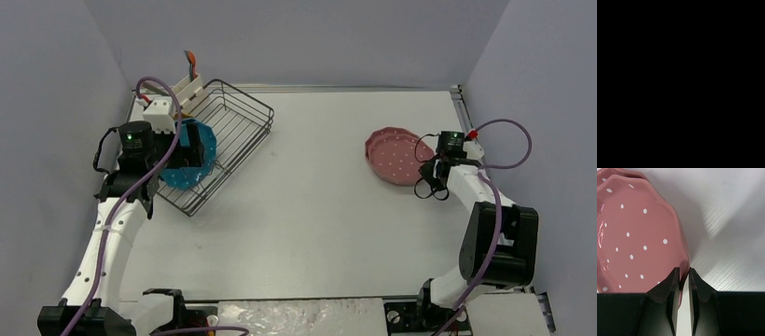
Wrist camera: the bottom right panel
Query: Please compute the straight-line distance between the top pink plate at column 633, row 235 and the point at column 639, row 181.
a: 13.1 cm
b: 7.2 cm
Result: b
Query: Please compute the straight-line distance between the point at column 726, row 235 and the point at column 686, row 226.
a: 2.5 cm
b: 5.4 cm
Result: b
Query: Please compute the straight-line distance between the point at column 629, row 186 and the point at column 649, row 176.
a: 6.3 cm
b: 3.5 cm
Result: b
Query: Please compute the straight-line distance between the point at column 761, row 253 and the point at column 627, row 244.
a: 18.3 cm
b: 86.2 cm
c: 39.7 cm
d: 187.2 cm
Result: a
